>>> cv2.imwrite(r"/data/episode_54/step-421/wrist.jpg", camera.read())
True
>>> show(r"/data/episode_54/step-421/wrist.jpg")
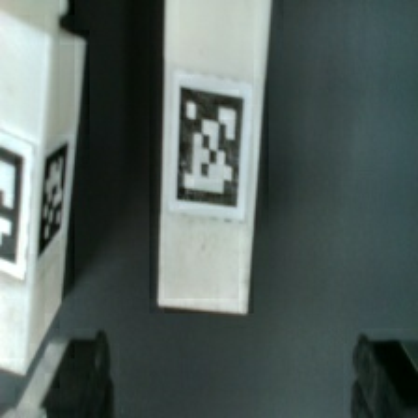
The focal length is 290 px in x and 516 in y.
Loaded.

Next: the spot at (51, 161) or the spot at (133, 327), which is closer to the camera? The spot at (51, 161)
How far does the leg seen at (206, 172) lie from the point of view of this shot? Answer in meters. 0.094 metres
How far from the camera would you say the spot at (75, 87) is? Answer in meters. 0.107 metres
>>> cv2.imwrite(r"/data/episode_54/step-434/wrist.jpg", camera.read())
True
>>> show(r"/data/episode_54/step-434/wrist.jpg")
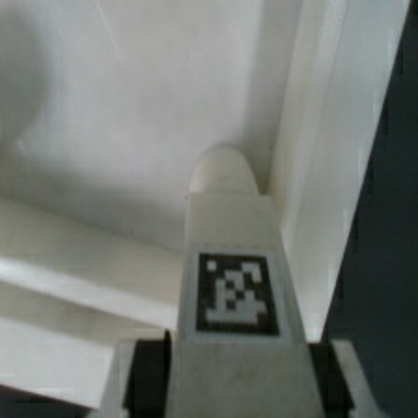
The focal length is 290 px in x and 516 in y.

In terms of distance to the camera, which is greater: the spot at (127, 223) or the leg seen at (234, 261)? The spot at (127, 223)
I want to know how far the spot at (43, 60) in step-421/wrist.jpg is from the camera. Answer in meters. 0.083 metres
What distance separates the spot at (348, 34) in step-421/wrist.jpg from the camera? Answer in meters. 0.122 metres
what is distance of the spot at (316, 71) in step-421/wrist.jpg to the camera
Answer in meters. 0.123 metres
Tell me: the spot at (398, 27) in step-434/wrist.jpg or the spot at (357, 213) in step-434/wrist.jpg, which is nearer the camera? The spot at (398, 27) in step-434/wrist.jpg
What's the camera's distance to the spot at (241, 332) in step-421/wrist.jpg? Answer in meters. 0.137 metres
